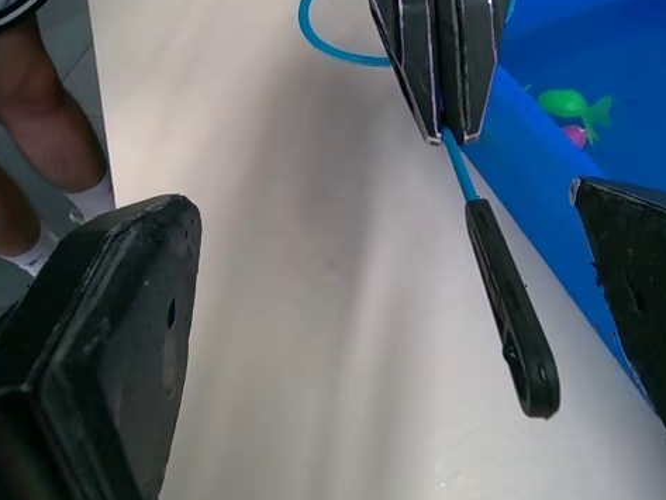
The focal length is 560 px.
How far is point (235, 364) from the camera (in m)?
0.26
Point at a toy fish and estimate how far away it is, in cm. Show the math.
Pixel: (565, 103)
Edges: (558, 89), (609, 126)
Apparent size = √((609 − 558)² + (126 − 89)²) = 63 px
True size ≈ 3.3 cm
Distance from the camera = focal length × true size ÷ apparent size = 560 × 3.3 ÷ 63 = 29.3 cm
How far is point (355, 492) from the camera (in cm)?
21.8
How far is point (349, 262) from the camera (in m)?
0.28
